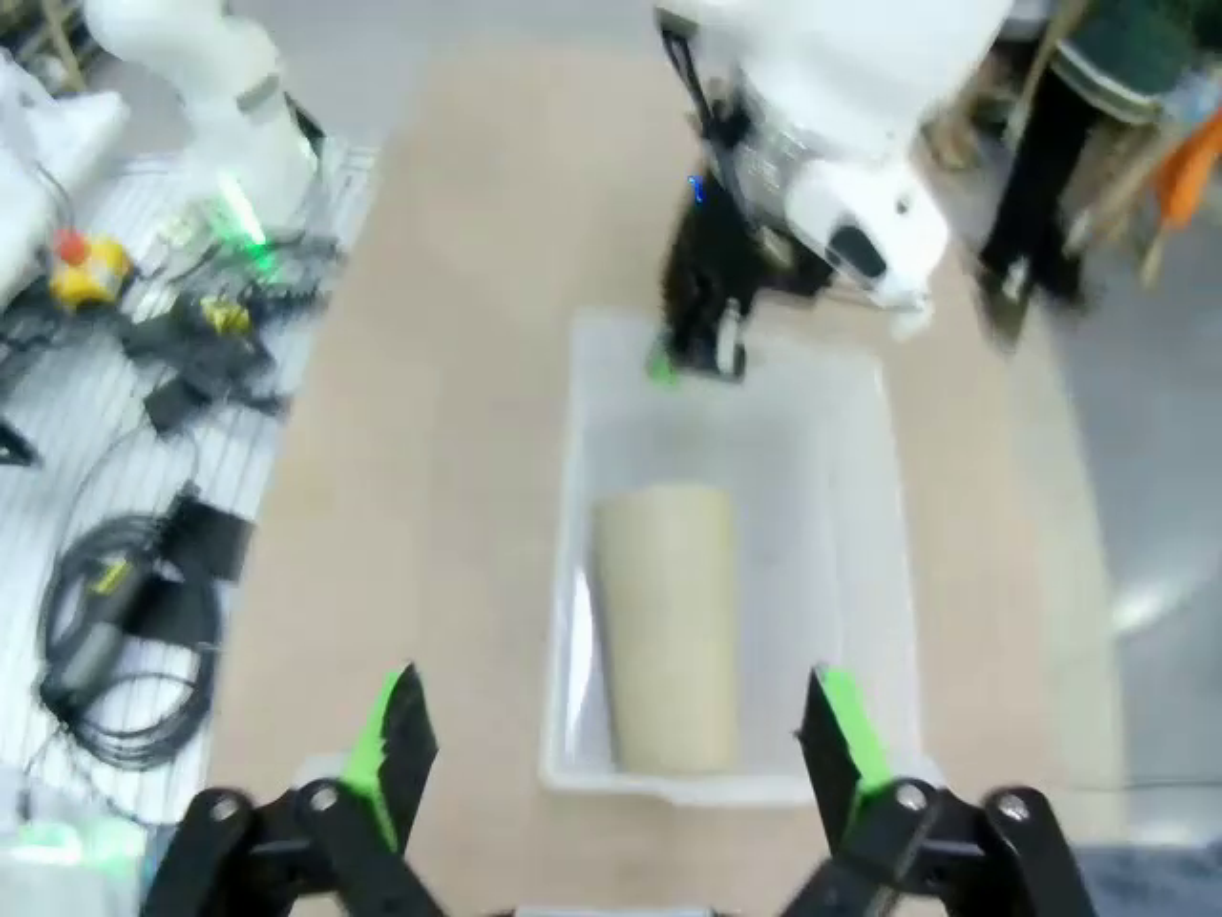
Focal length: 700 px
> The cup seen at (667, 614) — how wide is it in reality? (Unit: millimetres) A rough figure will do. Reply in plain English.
To grasp the cup seen at (667, 614), the gripper must open about 76 mm.
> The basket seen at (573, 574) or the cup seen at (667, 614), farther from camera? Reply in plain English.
Between the basket seen at (573, 574) and the cup seen at (667, 614), the more distant from the lens is the basket.
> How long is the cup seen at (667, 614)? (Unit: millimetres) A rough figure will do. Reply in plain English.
Lengthwise, the cup seen at (667, 614) comes in at around 159 mm.
